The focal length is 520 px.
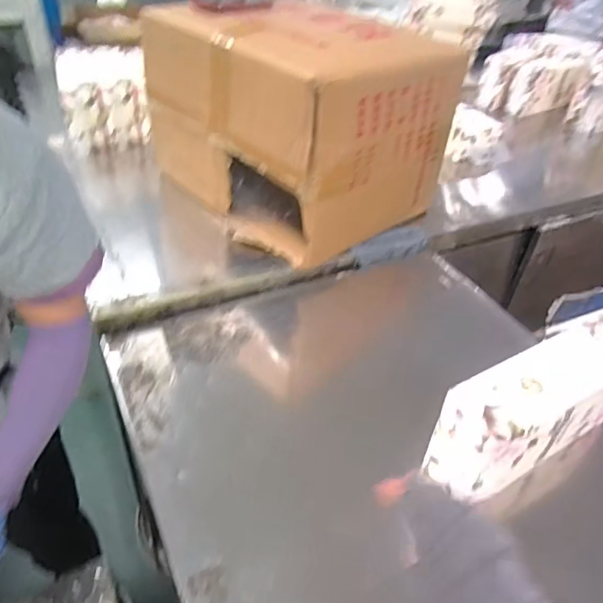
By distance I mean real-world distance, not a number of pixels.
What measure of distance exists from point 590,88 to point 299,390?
1331 mm

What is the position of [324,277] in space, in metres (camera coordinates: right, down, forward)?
(0.047, -0.048, 1.042)

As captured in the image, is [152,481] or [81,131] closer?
[152,481]

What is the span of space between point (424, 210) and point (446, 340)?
307mm

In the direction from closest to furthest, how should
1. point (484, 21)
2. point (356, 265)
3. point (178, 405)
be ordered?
point (178, 405), point (356, 265), point (484, 21)

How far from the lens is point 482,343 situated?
1031 mm

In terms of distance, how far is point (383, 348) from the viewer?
1128 millimetres

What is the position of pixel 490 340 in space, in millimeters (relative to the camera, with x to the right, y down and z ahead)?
(374, 76, 1020)

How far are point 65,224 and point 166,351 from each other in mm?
337

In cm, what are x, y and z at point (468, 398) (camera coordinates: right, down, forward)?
(20.3, 11.8, 62.7)

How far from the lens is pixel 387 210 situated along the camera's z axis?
1066 mm

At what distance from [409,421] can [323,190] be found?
54.1 centimetres

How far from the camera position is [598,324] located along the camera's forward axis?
0.741 metres

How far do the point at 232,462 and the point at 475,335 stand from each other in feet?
1.885

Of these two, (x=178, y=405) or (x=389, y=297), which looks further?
(x=389, y=297)

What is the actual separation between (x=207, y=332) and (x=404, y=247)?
47.1 cm

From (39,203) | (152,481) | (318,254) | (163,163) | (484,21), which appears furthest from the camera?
(484,21)

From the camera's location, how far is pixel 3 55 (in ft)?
5.668

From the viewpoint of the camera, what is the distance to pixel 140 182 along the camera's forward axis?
1434 millimetres

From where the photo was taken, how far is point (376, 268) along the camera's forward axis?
109.3cm

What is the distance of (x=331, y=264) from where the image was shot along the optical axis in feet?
3.385

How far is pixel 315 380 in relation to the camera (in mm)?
1158

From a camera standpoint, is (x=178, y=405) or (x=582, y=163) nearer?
(x=178, y=405)
